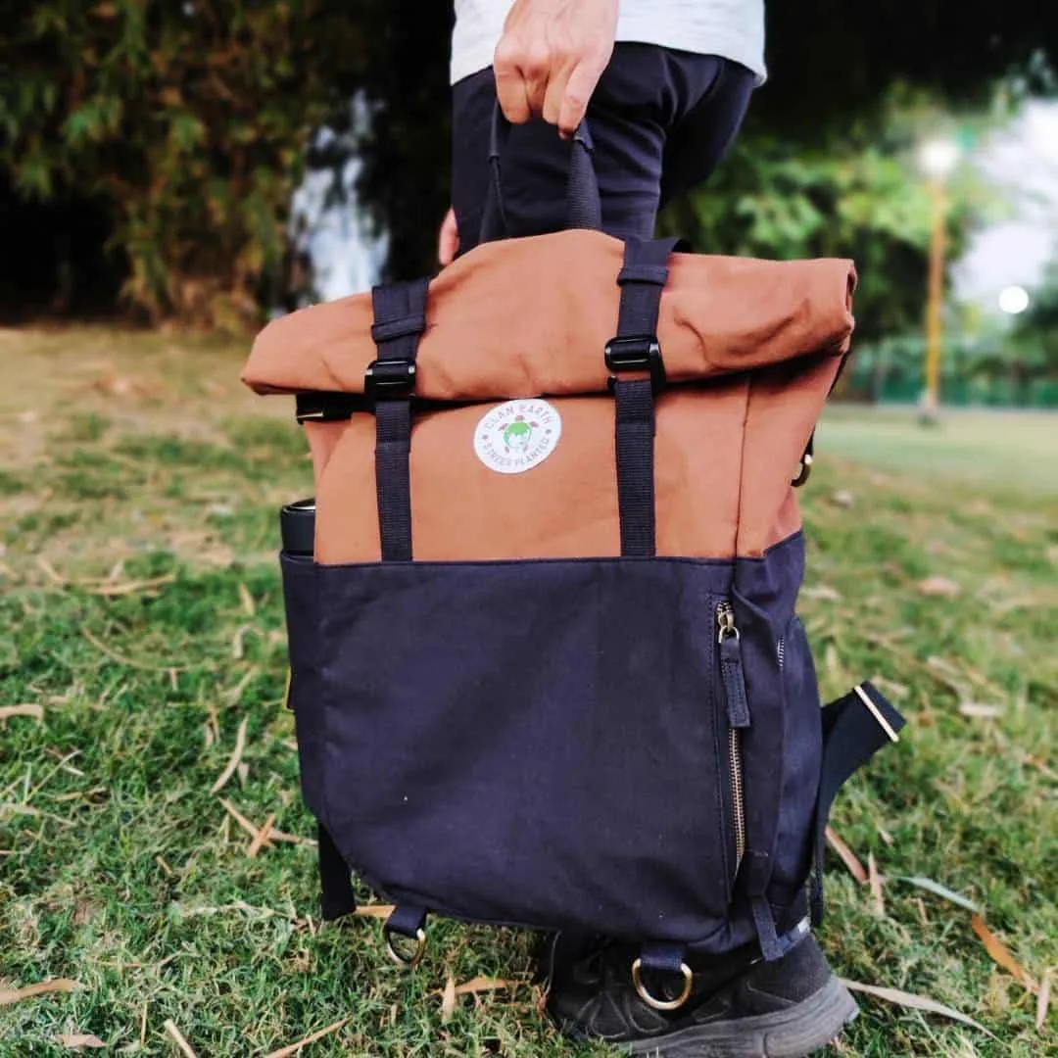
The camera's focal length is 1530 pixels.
Input: I'm wondering whether the rolltop backpack at (567,595) is less wide than 74 centimeters. Write 1 for yes and 0 for no.
Output: 1
Input: Would you say the brass d-ring at (659,1001) is wider than 2 centimeters? Write 1 for yes and 0 for no.
Output: 1
Input: What length does the rolltop backpack at (567,595) have?
Output: Around 54.7 centimeters long.
Input: Quick question, how long is the rolled canvas top?
Output: My estimate is 40.2 centimeters.
Input: What's the depth of the rolled canvas top in this frame?
Output: I'd estimate 102.0 centimeters.
